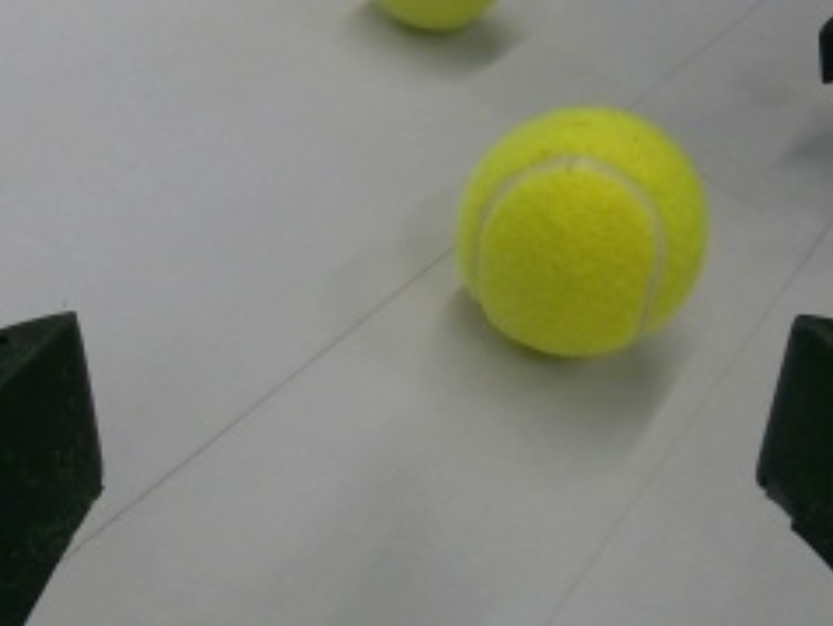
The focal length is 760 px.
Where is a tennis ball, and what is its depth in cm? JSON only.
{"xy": [586, 201], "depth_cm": 17.8}
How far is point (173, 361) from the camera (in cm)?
20.4
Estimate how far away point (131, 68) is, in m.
0.287
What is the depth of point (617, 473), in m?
0.201
